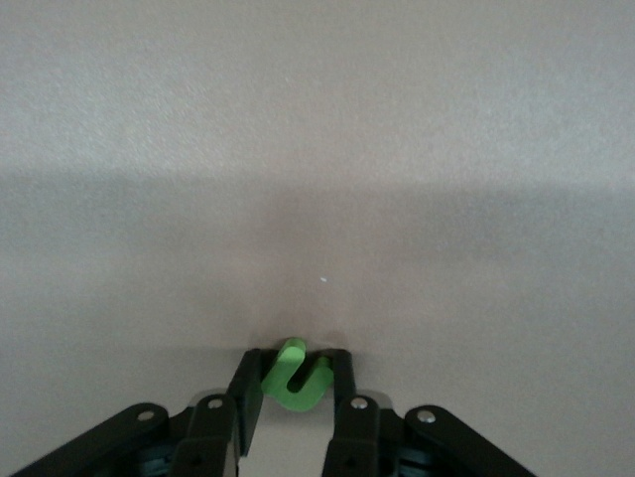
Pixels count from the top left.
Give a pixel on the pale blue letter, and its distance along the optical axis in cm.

not in the image

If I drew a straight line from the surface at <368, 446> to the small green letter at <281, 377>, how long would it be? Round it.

approx. 6 centimeters

